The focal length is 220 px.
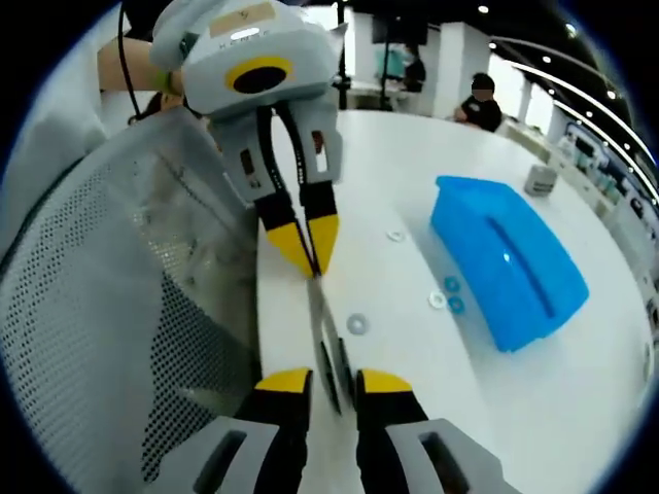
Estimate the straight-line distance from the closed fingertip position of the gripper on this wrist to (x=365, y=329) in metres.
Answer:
0.03

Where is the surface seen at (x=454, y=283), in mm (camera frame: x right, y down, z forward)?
(105, 18, 167)

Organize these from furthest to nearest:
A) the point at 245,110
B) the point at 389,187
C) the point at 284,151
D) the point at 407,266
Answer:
the point at 284,151 > the point at 389,187 > the point at 407,266 > the point at 245,110

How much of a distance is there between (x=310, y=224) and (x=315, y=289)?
5.1cm

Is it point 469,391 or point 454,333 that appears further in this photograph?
point 454,333

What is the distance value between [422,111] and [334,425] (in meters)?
4.75

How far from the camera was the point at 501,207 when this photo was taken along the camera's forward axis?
0.21 m

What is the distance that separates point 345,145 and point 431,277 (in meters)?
0.30

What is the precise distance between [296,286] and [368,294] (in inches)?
2.18

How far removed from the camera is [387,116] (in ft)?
1.84

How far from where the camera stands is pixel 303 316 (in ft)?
0.49

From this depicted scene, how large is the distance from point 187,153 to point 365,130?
0.40 metres

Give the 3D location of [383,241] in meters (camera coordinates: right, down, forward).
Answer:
(0.047, -0.020, 0.199)

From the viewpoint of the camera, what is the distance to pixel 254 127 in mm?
103

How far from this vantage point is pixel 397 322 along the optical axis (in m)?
0.15

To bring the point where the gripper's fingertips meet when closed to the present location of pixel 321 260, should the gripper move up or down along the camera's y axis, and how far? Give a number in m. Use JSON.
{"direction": "up", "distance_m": 0.063}

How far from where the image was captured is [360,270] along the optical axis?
177 millimetres

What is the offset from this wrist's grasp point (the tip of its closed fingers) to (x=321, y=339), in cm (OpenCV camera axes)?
(-1.1, -1.0, 1.4)

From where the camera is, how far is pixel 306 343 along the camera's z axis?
5.41 inches

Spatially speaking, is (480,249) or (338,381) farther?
(480,249)

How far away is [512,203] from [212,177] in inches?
13.65

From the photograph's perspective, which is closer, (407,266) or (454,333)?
(454,333)

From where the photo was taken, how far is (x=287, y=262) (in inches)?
7.13

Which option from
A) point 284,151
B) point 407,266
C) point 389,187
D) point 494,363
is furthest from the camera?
point 284,151

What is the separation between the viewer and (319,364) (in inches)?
5.05

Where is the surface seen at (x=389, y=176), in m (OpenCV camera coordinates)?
(0.080, -0.121, 0.282)

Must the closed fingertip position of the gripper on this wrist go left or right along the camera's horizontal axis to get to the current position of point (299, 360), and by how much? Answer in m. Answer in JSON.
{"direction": "left", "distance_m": 0.026}
